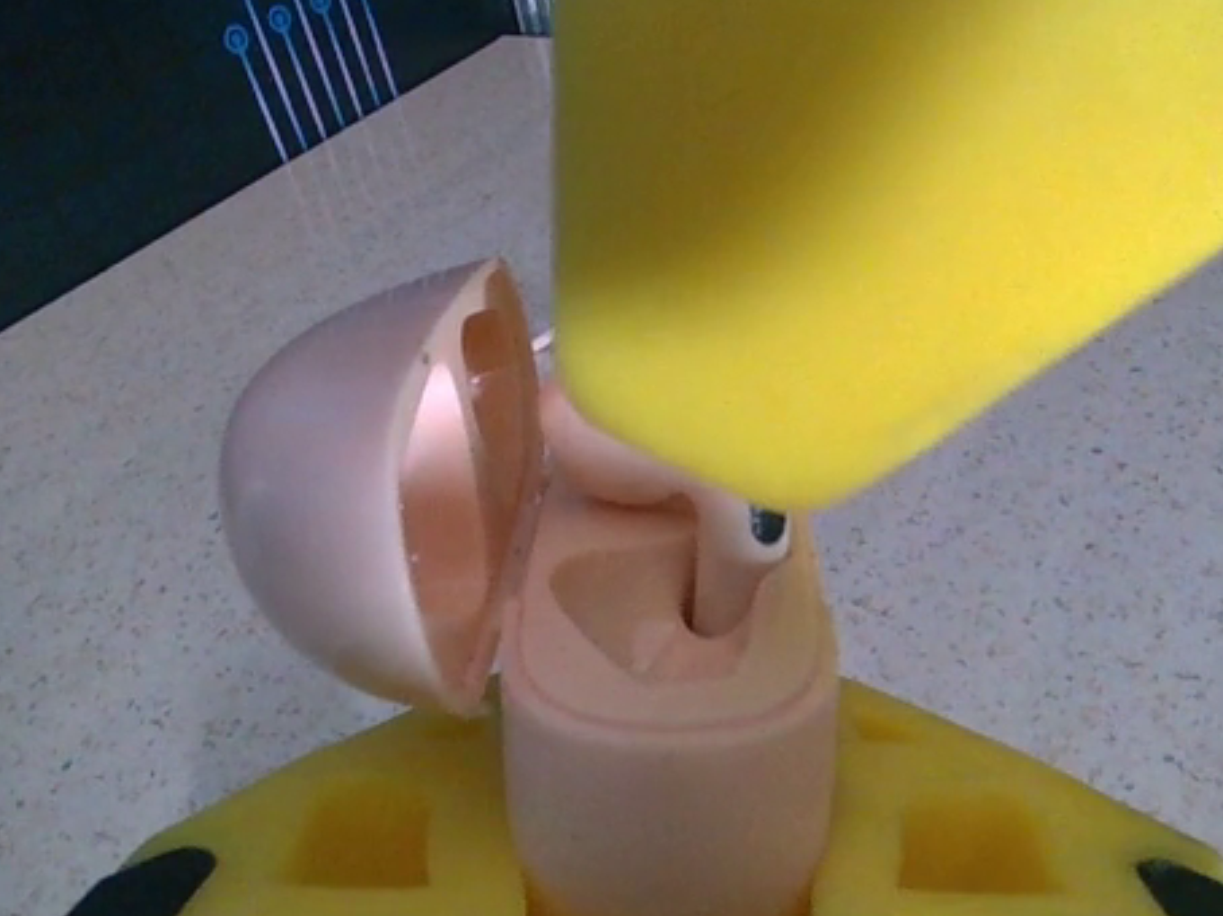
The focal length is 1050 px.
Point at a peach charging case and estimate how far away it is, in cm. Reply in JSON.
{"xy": [402, 532], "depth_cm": 5.9}
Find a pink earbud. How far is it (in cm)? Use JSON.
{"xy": [744, 540], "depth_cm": 6.3}
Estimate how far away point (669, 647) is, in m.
0.064
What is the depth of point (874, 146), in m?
0.037
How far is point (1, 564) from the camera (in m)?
0.411
